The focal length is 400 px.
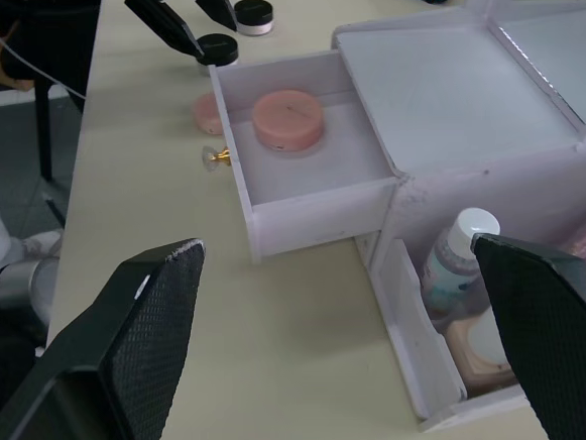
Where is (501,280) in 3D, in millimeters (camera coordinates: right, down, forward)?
(48, 14, 90)

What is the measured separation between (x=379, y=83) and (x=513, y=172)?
10.7 centimetres

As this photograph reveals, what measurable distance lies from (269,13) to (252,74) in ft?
0.846

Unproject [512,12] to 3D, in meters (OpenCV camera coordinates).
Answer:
(0.178, -0.168, 0.312)

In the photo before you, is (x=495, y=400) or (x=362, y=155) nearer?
(x=495, y=400)

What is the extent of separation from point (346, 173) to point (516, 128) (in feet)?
0.372

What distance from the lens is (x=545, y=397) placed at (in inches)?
2.89

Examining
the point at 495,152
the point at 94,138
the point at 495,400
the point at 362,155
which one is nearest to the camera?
the point at 495,400

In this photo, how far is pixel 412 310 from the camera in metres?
0.249

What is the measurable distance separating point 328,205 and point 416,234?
0.076 m

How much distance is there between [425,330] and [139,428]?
0.202m

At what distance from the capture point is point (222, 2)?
40.0cm

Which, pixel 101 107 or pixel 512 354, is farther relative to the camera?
pixel 101 107

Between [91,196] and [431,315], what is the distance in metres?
0.300

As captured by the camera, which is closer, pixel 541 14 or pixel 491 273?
pixel 491 273

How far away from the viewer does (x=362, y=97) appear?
0.269 m

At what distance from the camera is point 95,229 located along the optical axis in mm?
334

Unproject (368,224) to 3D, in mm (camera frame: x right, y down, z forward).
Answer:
(49, 3, 255)

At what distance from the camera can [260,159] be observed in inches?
11.36

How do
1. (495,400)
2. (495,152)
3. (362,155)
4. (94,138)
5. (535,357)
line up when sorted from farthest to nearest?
(94,138) > (362,155) > (495,152) > (495,400) > (535,357)

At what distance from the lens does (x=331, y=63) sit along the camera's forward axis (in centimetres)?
31.2

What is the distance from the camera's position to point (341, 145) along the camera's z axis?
0.299m

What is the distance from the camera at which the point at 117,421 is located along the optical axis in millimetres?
60
